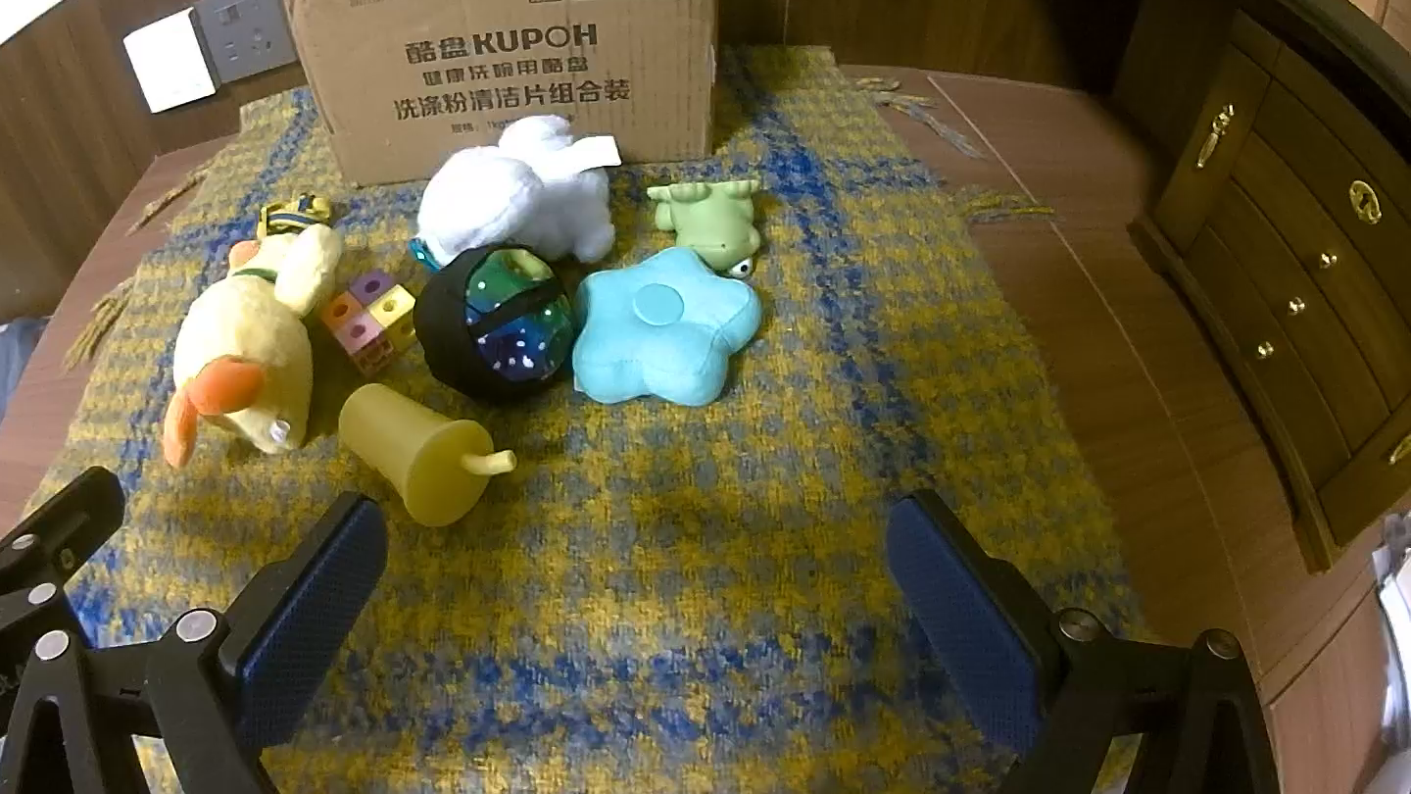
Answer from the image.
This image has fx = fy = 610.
Find the yellow plush duck in the image. Is the blue star cushion seen at (666, 335) to the right or left of it?
A) right B) left
Answer: A
Do you think the blue star cushion seen at (666, 335) is too wide for the gripper fingers if they open to 4 cm?
A) Yes B) No
Answer: A
Which horizontal direction in the frame leads the yellow plush duck to the white plush?
A) right B) left
Answer: A
which way does the yellow plush duck need to move to get to the open cardboard box seen at (510, 41)? left or right?
A) left B) right
Answer: B
Toward which side of the frame must the green frog be moved to get to the yellow plush duck? Pick left or right.
A) right B) left
Answer: B
If the robot picked up the yellow plush duck, would it need to carry it left or right to reach the black sparkly ball?
A) right B) left
Answer: A
On the screen, which way vertically is the white plush from the open cardboard box seen at (510, 41)? Up or down?
A) down B) up
Answer: A
To get to the open cardboard box seen at (510, 41), what vertical direction in the photo does the green frog need to move in?
A) up B) down
Answer: A
